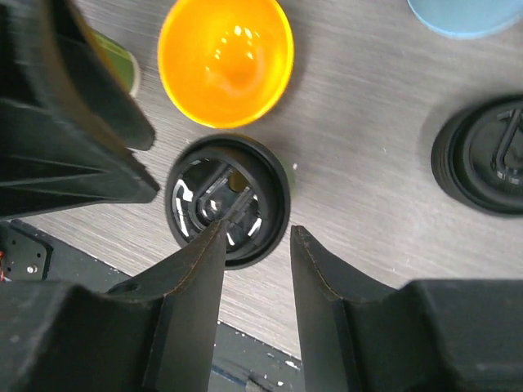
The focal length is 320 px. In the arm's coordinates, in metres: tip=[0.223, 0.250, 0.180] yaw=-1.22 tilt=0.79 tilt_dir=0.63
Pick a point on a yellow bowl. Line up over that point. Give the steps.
Yellow bowl: pixel (225, 51)
Spot straight below the gripper: (277, 217)
Error right in the image ≈ -0.070 m
Error up in the image ≈ 0.130 m
Image right, in the arm's axes = (cos(yaw), sin(yaw)) = (cos(-1.22), sin(-1.22)) = (0.344, -0.939)
Image up, in the arm's axes = (-sin(yaw), cos(yaw)) = (0.939, 0.344)
Move = error right · image right + error up · image up = -0.070 · (0.344, -0.939) + 0.130 · (0.939, 0.344) = (0.098, 0.110) m
Goal = tip + move = (0.223, 0.250) + (0.098, 0.110) = (0.321, 0.360) m
Distance to move = √(0.098² + 0.110²) = 0.147 m
Already lined up (within 0.02 m)? 0.147 ≥ 0.02, so no
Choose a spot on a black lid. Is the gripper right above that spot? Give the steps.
Black lid: pixel (478, 146)
Spot straight below the gripper: (277, 217)
Error right in the image ≈ 0.128 m
Error up in the image ≈ 0.044 m
Image right, in the arm's axes = (cos(yaw), sin(yaw)) = (cos(-1.22), sin(-1.22)) = (0.344, -0.939)
Image up, in the arm's axes = (-sin(yaw), cos(yaw)) = (0.939, 0.344)
Move = error right · image right + error up · image up = 0.128 · (0.344, -0.939) + 0.044 · (0.939, 0.344) = (0.085, -0.105) m
Goal = tip + move = (0.223, 0.250) + (0.085, -0.105) = (0.308, 0.145) m
Distance to move = √(0.085² + (-0.105)²) = 0.135 m
Lined up (within 0.02 m)? 0.135 ≥ 0.02, so no
